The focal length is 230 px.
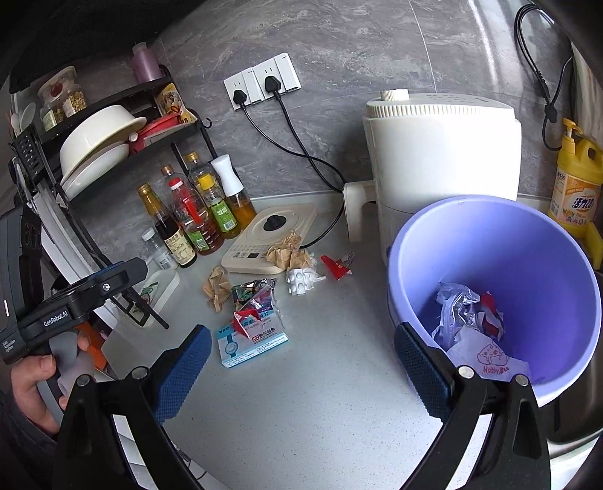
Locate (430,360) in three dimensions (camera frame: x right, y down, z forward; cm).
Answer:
(4.9, 3.9, 7.2)

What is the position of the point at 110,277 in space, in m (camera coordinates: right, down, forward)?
(-0.140, 0.014, 0.127)

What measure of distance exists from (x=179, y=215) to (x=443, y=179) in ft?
1.813

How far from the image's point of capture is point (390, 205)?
25.3 cm

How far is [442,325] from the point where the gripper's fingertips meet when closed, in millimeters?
167

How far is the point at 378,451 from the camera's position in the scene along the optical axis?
0.173 meters

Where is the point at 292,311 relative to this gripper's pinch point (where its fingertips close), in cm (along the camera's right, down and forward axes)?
(-1.5, 4.7, 23.3)

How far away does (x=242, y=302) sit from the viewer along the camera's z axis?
0.362 metres

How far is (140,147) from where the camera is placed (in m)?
0.364

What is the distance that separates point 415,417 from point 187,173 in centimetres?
79.9

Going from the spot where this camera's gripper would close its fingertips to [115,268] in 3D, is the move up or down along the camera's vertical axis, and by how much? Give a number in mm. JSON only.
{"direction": "up", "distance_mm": 29}

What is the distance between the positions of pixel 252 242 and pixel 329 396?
360 millimetres

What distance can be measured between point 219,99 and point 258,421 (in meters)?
0.647

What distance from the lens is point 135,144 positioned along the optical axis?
356mm

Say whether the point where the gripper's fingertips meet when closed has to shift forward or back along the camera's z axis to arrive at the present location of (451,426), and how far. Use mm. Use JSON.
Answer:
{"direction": "back", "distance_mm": 88}

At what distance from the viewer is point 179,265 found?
1.866 ft

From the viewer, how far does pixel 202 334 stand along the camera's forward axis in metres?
0.097

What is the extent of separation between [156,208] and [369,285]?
0.503 metres

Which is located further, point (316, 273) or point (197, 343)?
point (316, 273)

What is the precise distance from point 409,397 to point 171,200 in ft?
2.118

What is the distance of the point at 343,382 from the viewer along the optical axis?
251 mm

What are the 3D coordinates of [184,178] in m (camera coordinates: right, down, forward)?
(-0.328, -0.226, 0.565)

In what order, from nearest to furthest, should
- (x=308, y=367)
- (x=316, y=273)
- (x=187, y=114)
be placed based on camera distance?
1. (x=308, y=367)
2. (x=316, y=273)
3. (x=187, y=114)

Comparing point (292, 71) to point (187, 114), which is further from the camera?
point (187, 114)

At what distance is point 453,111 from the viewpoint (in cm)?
14.4

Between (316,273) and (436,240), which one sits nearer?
(436,240)

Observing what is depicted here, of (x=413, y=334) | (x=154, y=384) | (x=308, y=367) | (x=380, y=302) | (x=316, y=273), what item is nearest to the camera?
(x=154, y=384)
